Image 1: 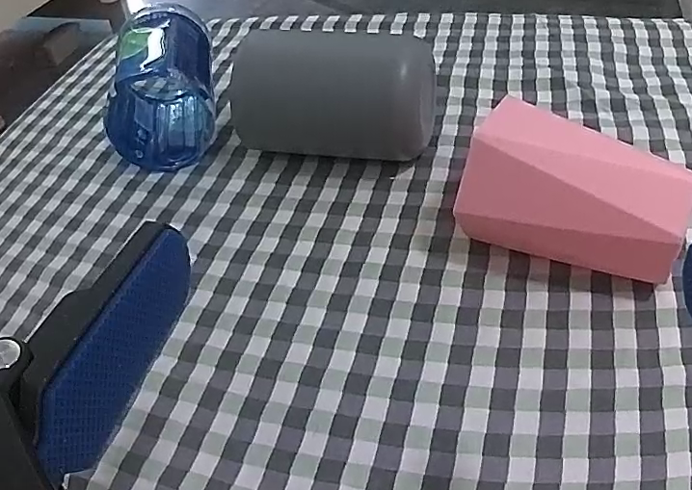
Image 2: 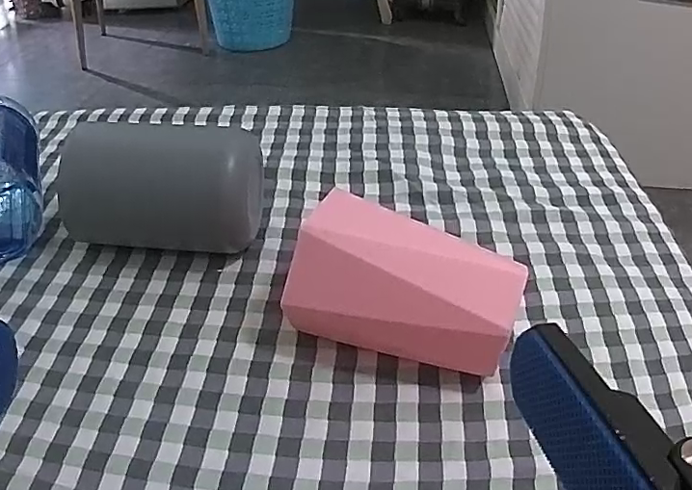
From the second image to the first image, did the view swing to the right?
no
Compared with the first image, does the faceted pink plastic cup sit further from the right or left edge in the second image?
right
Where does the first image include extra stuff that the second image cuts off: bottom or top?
bottom
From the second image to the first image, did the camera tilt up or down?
down
